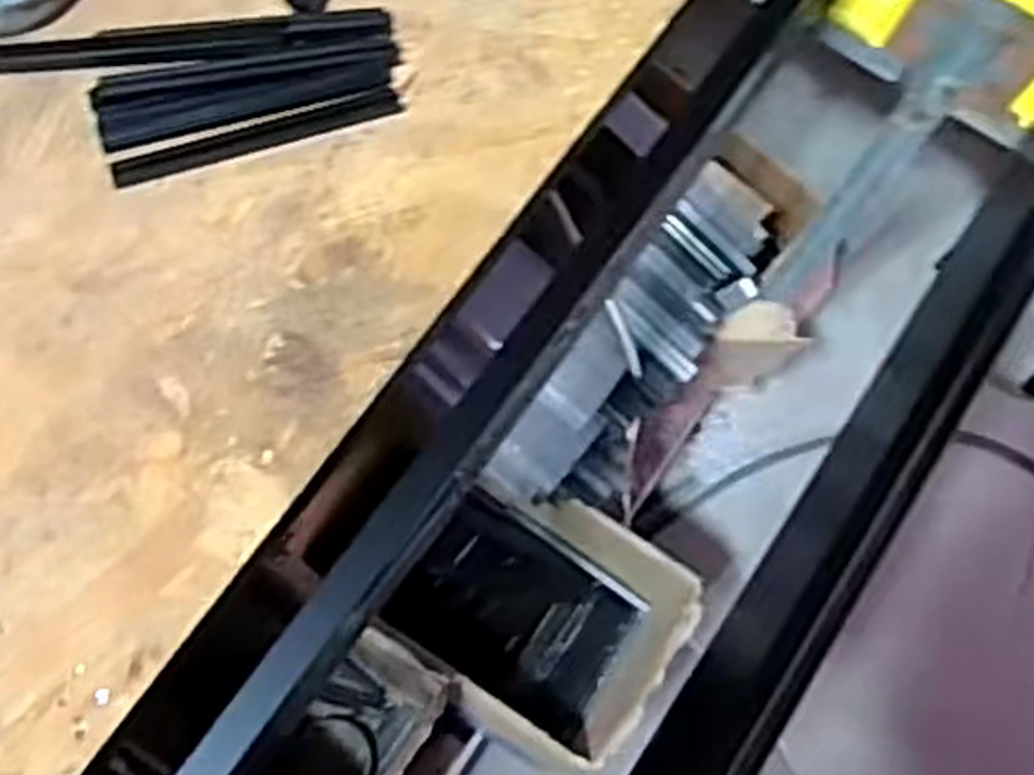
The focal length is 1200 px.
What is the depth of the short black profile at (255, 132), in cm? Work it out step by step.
Edges: (111, 176), (400, 97)
Real span ≈ 18.0 cm
Span in the image = sqrt((400 - 111)^2 + (176 - 97)^2) = 300 px
Distance = focal length * real span / span in the image = 1200 * 18.0 / 300 = 72.0 cm
